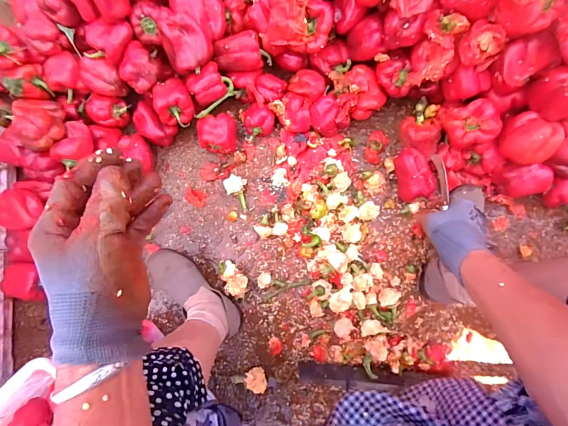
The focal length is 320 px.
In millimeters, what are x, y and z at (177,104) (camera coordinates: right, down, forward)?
(-218, -222, 657)

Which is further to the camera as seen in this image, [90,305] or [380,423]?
[380,423]

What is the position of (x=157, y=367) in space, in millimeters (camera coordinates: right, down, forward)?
(-142, 172, 357)

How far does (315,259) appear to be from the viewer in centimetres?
70.6

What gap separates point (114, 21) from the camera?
61.5 cm

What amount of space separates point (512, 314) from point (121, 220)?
357mm

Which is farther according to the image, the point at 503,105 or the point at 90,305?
the point at 503,105

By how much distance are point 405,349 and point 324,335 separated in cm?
16.7

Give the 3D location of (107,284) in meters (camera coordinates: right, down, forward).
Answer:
(-0.119, 0.048, 0.215)

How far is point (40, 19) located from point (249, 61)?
1.358 ft

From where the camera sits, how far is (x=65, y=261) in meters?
0.211

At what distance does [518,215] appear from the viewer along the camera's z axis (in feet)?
2.324

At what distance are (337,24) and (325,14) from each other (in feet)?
0.208

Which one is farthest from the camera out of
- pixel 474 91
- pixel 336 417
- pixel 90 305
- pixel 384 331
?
pixel 384 331

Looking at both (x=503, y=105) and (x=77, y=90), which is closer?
(x=503, y=105)

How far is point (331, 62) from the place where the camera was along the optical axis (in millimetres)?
691

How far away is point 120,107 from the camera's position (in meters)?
0.730

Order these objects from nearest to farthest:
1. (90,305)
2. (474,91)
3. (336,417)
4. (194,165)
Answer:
1. (90,305)
2. (336,417)
3. (474,91)
4. (194,165)

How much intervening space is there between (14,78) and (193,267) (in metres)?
0.547

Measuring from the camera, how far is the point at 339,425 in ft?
1.236

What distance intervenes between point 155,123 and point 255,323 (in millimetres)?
490

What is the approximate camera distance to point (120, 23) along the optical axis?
2.036 ft

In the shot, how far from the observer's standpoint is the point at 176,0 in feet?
2.060
